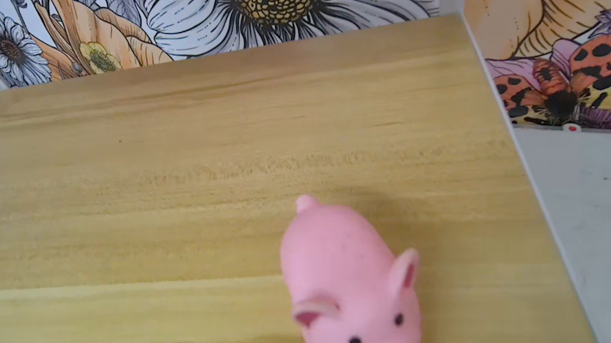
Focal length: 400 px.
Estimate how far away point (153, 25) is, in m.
0.46
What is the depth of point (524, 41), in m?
0.33
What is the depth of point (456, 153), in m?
0.15
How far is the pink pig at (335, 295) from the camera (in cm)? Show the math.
Actual size ≈ 3.1 cm
Edges: (291, 297), (415, 292)
Size in the image = √((415 − 291)² + (297 − 292)²) = 124 px
Distance = focal length × actual size / size in the image = 400 × 3.1 / 124 = 10.0 cm
